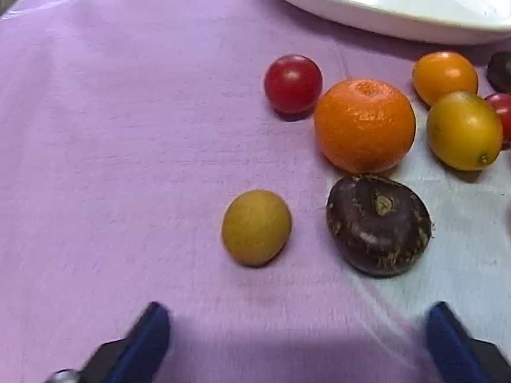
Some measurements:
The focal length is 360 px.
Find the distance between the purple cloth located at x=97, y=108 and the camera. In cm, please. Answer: 19.0 centimetres
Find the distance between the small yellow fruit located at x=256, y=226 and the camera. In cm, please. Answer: 12.6 centimetres
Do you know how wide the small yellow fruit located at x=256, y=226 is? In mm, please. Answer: 28 millimetres
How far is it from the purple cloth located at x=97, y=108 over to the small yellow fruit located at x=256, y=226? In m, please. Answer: 0.143 metres
